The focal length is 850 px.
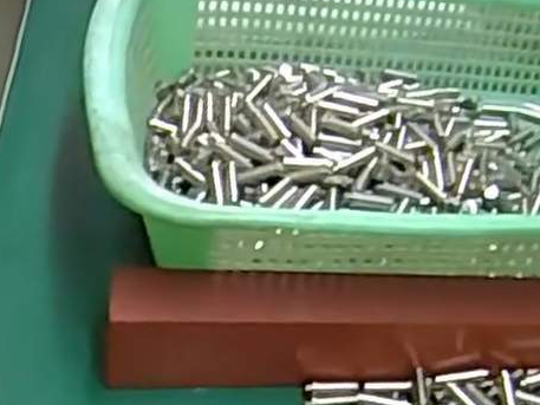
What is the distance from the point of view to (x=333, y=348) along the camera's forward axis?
33.3 centimetres

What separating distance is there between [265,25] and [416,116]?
0.114 metres

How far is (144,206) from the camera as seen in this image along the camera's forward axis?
29.0 centimetres

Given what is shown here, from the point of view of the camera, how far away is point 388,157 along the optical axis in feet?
1.243

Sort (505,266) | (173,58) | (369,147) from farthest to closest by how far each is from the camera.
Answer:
(173,58), (369,147), (505,266)

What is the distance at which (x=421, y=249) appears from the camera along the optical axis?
327 mm

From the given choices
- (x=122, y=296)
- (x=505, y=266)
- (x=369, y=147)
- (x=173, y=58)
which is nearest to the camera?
(x=122, y=296)

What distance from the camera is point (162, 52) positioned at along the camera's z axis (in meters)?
0.454

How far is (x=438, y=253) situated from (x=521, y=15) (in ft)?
0.712

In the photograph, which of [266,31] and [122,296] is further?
[266,31]

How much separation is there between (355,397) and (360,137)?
0.119 meters

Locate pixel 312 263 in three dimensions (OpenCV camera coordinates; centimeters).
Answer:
(1.6, 2.3, 32.4)

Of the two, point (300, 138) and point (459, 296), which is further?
point (300, 138)

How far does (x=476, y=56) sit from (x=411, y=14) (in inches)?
1.92

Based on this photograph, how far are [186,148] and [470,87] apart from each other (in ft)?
0.671

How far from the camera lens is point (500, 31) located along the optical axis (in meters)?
0.488

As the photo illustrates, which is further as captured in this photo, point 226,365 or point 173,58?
point 173,58

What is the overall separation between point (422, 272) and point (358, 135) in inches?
3.08

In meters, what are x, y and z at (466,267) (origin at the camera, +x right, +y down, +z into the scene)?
(0.078, 0.026, 0.335)

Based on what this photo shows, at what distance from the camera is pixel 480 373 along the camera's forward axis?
1.097 feet

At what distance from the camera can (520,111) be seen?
0.500m

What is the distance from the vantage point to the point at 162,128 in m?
0.403

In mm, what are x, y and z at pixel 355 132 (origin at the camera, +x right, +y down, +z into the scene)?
(39, -32, 384)
